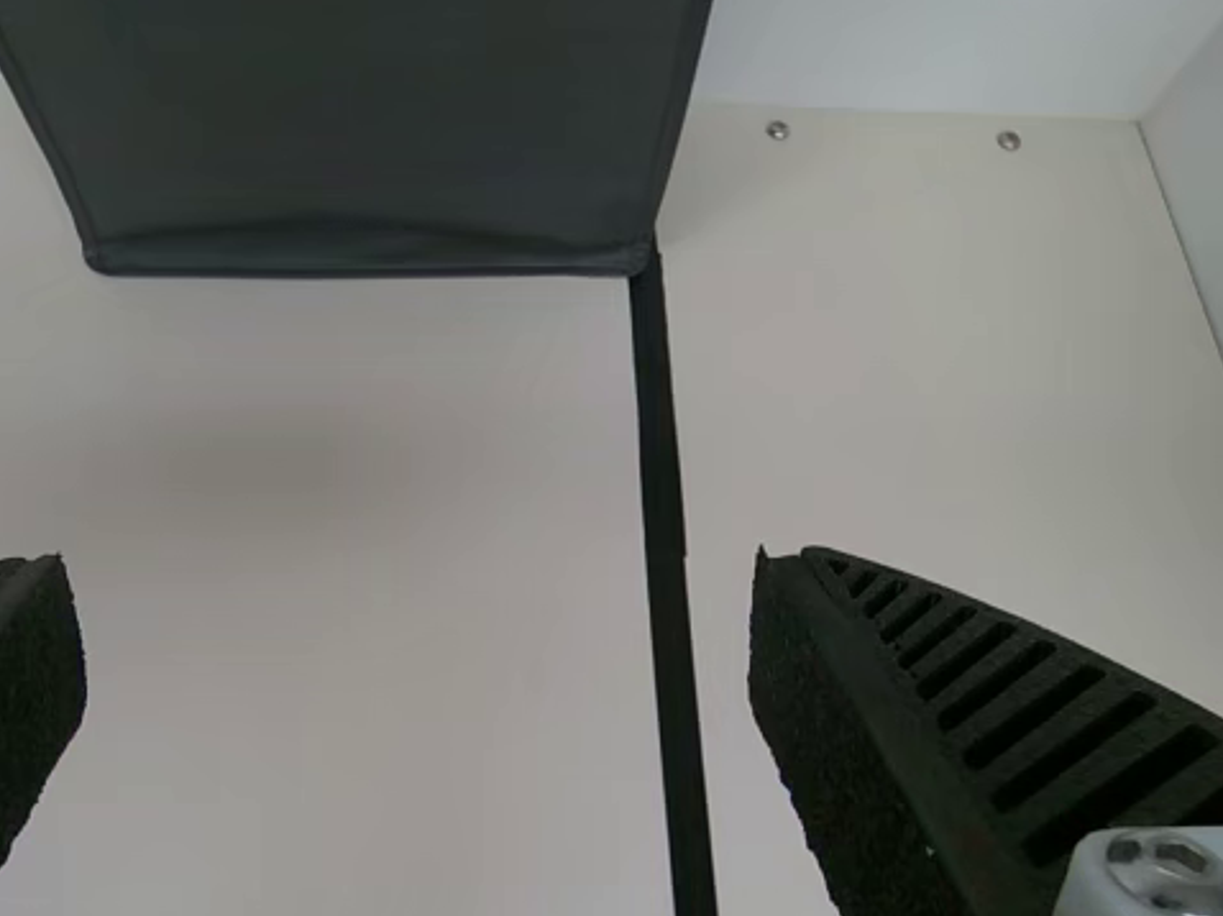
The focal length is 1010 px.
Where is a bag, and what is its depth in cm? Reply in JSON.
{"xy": [262, 88], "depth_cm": 41.4}
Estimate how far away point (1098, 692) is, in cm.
8.2
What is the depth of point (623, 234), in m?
0.518
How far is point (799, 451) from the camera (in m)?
0.497
